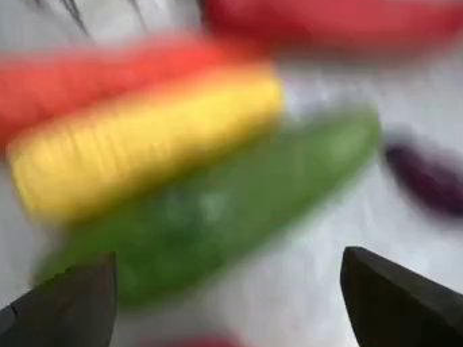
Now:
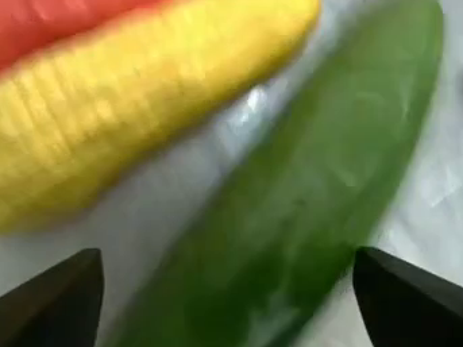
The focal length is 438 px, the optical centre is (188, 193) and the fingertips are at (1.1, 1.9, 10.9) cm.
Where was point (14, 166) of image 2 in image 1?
[79, 174]
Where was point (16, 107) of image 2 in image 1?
[88, 139]
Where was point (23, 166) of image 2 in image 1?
[87, 175]
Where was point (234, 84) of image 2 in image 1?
[226, 138]
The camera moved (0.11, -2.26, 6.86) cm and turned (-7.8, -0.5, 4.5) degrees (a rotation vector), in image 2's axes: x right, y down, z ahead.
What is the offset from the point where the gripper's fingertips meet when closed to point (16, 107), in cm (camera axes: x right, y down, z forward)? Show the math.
Same point in image 1: (88, 139)
Lens distortion: small
Without the rotation = (88, 139) rotated by (7.8, 0.5, -4.5) degrees = (83, 85)
Disparity in x = 83 − 16 = 67 px
Pixels from centre = 83 − 188 = -105 px
Depth = (focal length × move right − pixels from centre × move ahead) ÷ disparity = (438 × 0.11 − (-105) × 6.86) ÷ 67 = (48.18 − (-720.3)) ÷ 67 = 768.48 ÷ 67 = 11.5 cm
Right of the camera = (x − centre x) × depth ÷ focal length = (16 − 188) × 11.5 ÷ 438 = -4.5 cm
Down from the camera = (y − centre y) × depth ÷ focal length = (107 − 193) × 11.5 ÷ 438 = -2.3 cm
From the fingertips = (right, down, depth) − fingertips = (-4.5, -2.3, 11.5) − (1.1, 1.9, 10.9) = (-5.6, -4.2, 0.6) cm
Between the fingers? no
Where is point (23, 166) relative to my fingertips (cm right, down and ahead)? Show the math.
Same point in image 1: (87, 175)
Lens distortion: small
Without the rotation = (87, 175) rotated by (7.8, 0.5, -4.5) degrees = (86, 123)
Disparity in x = 86 − 23 = 63 px
Pixels from centre = 86 − 188 = -102 px
Depth = (focal length × move right − pixels from centre × move ahead) ÷ disparity = (438 × 0.11 − (-102) × 6.86) ÷ 63 = (48.18 − (-699.72)) ÷ 63 = 747.9 ÷ 63 = 11.9 cm
Right of the camera = (x − centre x) × depth ÷ focal length = (23 − 188) × 11.9 ÷ 438 = -4.5 cm
Down from the camera = (y − centre y) × depth ÷ focal length = (166 − 193) × 11.9 ÷ 438 = -0.7 cm
From the fingertips = (right, down, depth) − fingertips = (-4.5, -0.7, 11.9) − (1.1, 1.9, 10.9) = (-5.6, -2.6, 1.0) cm
Between the fingers? no
